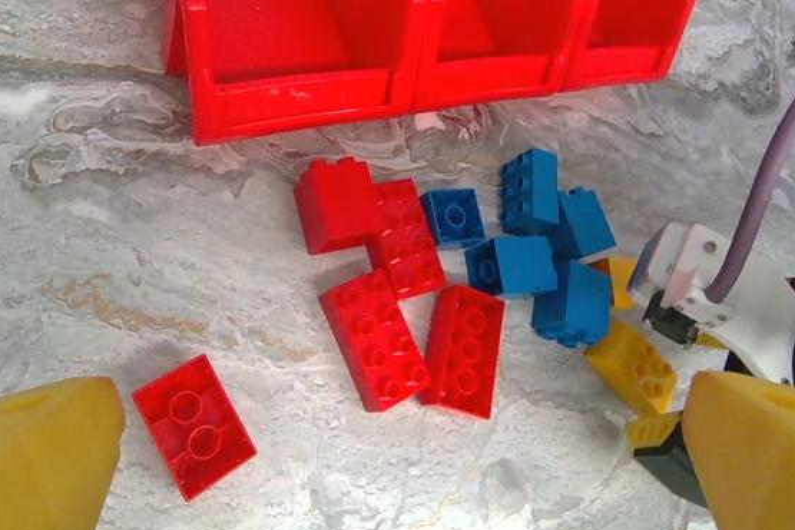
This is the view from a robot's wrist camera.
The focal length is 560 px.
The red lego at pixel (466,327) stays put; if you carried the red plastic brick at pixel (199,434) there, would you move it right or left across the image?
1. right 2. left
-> 1. right
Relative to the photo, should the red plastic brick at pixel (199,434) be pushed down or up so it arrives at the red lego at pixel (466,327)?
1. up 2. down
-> 1. up
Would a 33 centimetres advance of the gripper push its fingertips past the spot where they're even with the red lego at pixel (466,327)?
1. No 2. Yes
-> 2. Yes
